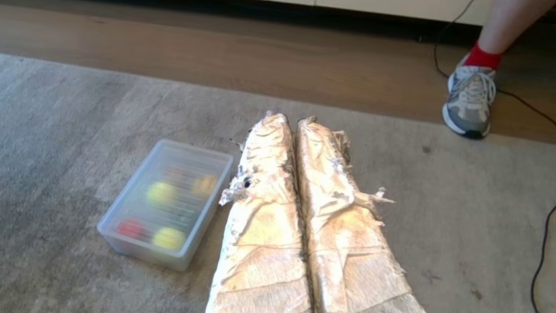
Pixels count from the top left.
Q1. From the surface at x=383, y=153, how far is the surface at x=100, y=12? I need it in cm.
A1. 116.7 cm.

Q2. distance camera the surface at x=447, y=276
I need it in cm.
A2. 82.3 cm.

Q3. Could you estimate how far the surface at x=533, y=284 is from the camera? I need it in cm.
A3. 82.4 cm.

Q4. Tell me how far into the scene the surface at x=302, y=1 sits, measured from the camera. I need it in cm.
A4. 136.7 cm.

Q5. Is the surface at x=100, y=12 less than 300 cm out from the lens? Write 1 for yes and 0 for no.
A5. 1

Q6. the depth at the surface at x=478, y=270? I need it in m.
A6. 0.836 m.

